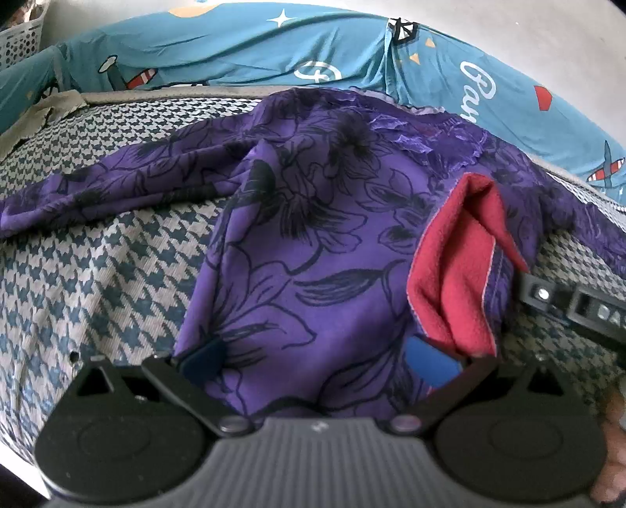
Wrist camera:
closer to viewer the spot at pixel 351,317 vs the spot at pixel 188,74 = spot at pixel 351,317
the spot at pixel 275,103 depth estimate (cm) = 31.3
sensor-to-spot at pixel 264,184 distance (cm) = 20.7
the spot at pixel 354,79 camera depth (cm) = 40.7
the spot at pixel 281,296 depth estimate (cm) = 17.7
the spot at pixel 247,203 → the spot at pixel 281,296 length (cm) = 7.1
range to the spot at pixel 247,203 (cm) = 19.6
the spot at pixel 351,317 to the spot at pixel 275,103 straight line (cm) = 28.0
